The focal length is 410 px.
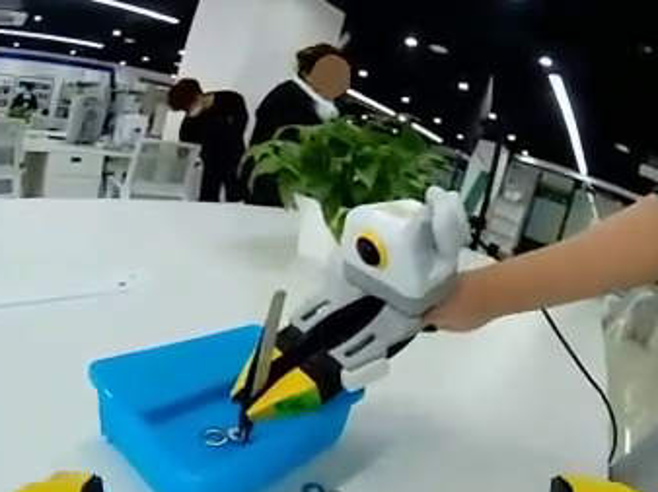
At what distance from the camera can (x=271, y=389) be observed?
0.820ft

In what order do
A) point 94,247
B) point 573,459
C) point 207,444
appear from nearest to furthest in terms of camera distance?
1. point 207,444
2. point 573,459
3. point 94,247

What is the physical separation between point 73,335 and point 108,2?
5.345 metres

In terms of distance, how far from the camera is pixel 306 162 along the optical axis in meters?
0.788

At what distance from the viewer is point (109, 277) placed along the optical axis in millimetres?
504

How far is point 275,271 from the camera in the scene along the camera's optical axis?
2.378 feet

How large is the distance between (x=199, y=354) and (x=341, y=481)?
5.76 inches

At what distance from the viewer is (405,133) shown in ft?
2.701

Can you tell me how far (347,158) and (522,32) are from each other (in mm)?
3590

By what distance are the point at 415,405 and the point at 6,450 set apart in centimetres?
36.3

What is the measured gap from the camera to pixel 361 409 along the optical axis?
14.06 inches

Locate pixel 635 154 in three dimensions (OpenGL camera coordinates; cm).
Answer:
(419.8, 141.4, -442.8)

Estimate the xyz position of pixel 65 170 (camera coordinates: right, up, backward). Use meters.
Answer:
(-1.683, 0.541, -2.231)

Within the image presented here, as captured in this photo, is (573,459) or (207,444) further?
(573,459)

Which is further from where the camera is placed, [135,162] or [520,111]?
[520,111]

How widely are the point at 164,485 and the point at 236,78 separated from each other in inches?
132.47

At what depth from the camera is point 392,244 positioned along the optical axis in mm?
264

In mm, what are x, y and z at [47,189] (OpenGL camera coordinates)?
(-1779, 418, -2167)

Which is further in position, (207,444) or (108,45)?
(108,45)

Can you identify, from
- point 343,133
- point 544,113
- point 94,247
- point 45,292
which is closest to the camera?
point 45,292

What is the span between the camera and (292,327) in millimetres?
296

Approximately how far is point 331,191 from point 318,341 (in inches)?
19.17

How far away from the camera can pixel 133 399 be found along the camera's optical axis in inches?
10.08
